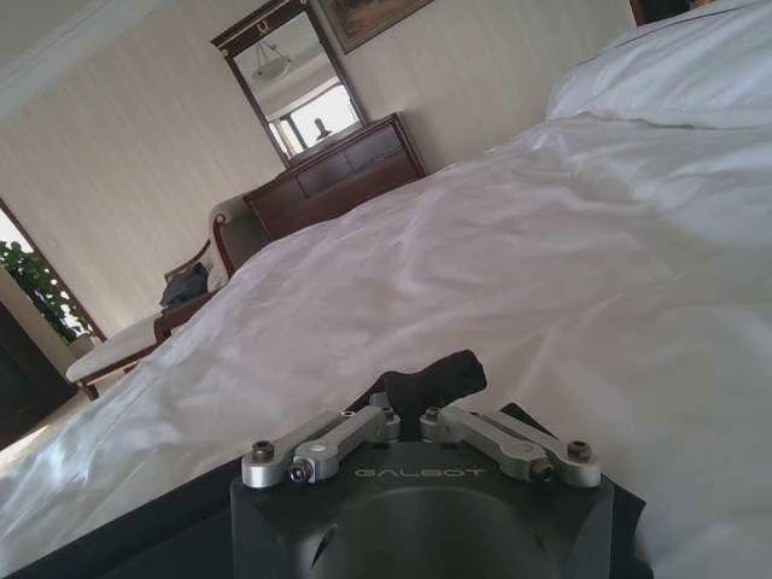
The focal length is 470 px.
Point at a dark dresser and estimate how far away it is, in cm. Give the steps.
Pixel: (374, 159)
Edges: (257, 215), (410, 144)
Span in pixels = sqrt((410 - 257)**2 + (215 - 144)**2) = 169 px
Real span ~ 110.9 cm
Depth = focal length * real span / span in pixels = 470 * 110.9 / 169 = 308.4 cm
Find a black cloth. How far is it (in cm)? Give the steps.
Pixel: (186, 286)
Edges: (160, 301), (207, 274)
Span in pixels = sqrt((207 - 160)**2 + (301 - 274)**2) = 54 px
Real span ~ 40.2 cm
Depth = focal length * real span / span in pixels = 470 * 40.2 / 54 = 349.9 cm
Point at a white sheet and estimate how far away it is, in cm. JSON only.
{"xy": [596, 256], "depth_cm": 43.0}
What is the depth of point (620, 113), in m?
0.87
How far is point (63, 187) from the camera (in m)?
3.75
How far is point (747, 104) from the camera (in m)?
0.51
